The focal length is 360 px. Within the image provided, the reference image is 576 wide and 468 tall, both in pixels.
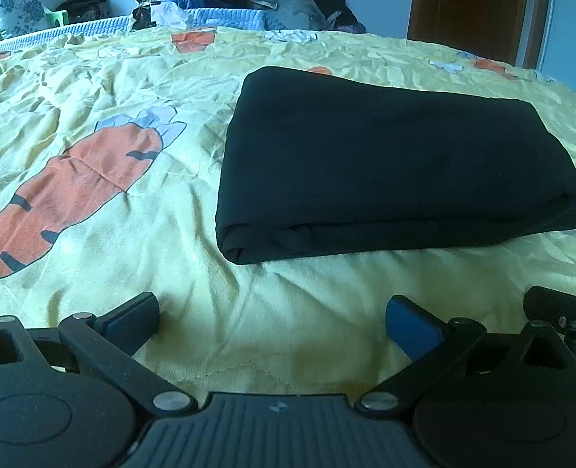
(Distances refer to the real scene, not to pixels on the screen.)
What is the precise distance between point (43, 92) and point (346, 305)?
17.84 inches

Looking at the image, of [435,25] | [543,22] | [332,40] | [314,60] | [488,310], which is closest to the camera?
[488,310]

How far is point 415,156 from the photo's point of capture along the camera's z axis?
0.22 m

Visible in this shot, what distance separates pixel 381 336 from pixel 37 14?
2457 millimetres

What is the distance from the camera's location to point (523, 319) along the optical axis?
143mm

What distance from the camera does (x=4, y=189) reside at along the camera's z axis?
200mm

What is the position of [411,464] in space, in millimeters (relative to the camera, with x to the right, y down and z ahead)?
(20, 37, 45)

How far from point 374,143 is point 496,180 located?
0.09m

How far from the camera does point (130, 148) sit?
247 mm

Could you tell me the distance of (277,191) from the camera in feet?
0.58

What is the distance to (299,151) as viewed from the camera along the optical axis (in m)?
0.21

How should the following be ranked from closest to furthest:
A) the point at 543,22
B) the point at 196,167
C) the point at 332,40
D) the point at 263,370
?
the point at 263,370
the point at 196,167
the point at 332,40
the point at 543,22

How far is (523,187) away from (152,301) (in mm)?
219

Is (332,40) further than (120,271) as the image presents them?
Yes

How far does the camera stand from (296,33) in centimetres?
61.6

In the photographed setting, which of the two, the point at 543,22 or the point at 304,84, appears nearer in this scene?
the point at 304,84

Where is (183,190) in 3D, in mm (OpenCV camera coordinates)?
(-64, -26, 210)

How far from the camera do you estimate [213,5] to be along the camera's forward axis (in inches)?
57.03

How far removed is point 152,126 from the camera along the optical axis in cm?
27.2

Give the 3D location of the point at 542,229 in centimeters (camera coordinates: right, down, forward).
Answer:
(16.8, -0.1, 19.0)

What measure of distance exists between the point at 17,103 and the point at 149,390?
44.6 cm

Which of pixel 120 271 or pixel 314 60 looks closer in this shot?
pixel 120 271

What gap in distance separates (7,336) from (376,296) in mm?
144
